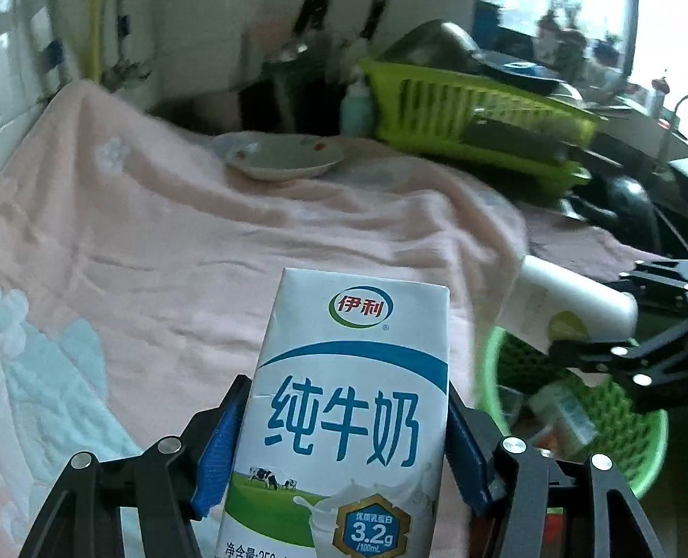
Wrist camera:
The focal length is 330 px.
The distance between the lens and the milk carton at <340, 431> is 8.4 centimeters.
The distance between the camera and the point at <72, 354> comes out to 22.9 centimeters.
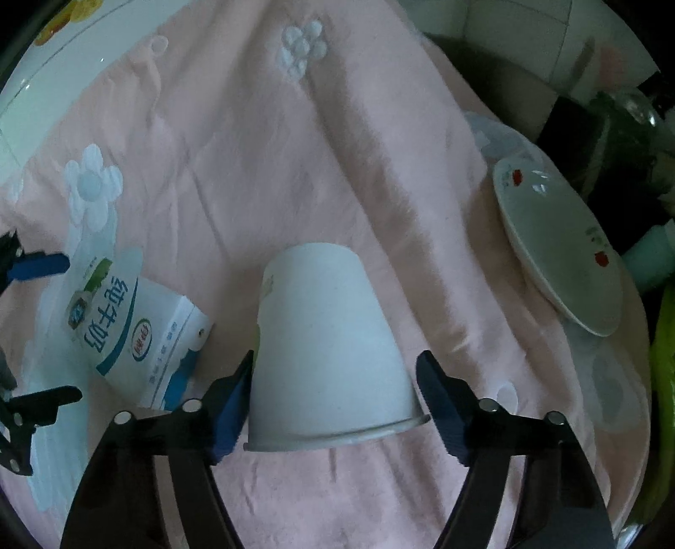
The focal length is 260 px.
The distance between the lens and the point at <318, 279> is 9.6 centimeters.
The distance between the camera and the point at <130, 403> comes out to 8.2 centimeters.
